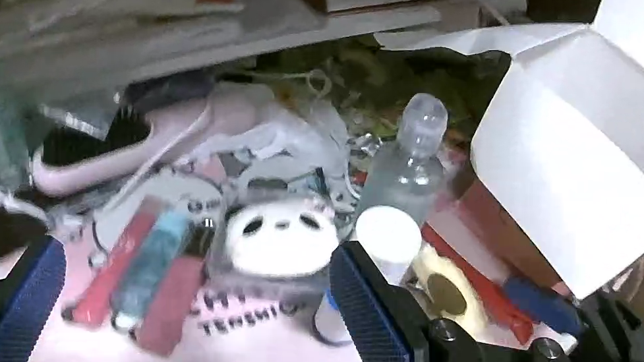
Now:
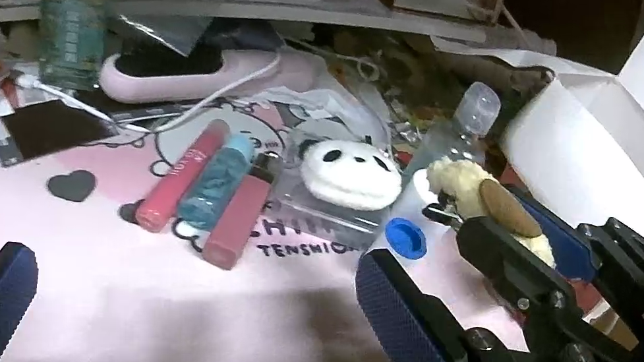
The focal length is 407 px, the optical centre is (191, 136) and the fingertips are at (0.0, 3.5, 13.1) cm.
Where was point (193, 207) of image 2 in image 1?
[126, 299]
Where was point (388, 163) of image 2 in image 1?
[319, 218]
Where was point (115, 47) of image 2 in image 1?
[40, 141]
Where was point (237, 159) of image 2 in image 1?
[168, 239]
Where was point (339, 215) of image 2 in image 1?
[276, 281]
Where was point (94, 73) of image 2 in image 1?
[28, 169]
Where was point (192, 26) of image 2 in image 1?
[106, 102]
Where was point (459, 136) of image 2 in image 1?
[406, 162]
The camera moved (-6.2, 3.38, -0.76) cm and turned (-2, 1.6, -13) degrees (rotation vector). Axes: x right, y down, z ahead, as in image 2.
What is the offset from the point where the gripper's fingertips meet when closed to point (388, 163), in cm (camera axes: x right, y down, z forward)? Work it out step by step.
Same point in image 1: (319, 218)
Lens distortion: too large to triangulate
Depth by eye ≈ 21.5 cm
Right of the camera ≈ 11.4 cm
Down from the camera ≈ 1.5 cm
From the fingertips = (right, down, depth) - fingertips = (11.4, 1.5, 21.5) - (0.0, 3.5, 13.1) = (11.4, -2.0, 8.4) cm
Between the fingers? no
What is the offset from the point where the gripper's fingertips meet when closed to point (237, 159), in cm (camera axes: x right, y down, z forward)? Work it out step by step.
Same point in image 1: (168, 239)
Lens distortion: small
Corrected for the turn = (168, 239) rotated by (2, -1.6, 13) degrees = (136, 215)
Disparity in x = 136 - 237 = -101 px
Pixels from centre = 136 - 191 = -55 px
Depth = (focal length * move right - pixels from centre * move ahead) / disparity = (407 * (-6.2) - (-55) * (-0.76)) / (-101) = (-2523.4 - 41.8) / (-101) = -2565.2 / (-101) = 25.4 cm
Right of the camera = (x - centre x) * depth / focal length = (237 - 191) * 25.4 / 407 = 2.9 cm
Down from the camera = (y - centre y) * depth / focal length = (159 - 136) * 25.4 / 407 = 1.4 cm
From the fingertips = (right, down, depth) - fingertips = (2.9, 1.4, 25.4) - (0.0, 3.5, 13.1) = (2.9, -2.1, 12.3) cm
Between the fingers? no
